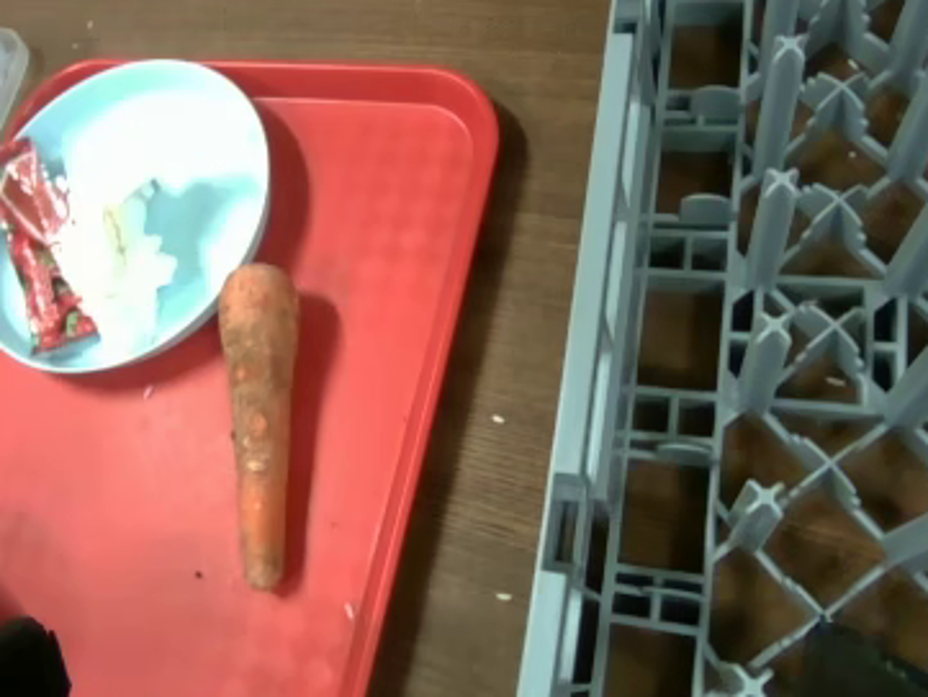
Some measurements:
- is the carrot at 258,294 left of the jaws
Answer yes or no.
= yes
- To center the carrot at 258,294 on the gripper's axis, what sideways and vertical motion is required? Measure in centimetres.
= left: 7.6, then down: 6.0
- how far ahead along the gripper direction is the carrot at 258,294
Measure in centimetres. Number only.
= 28.1
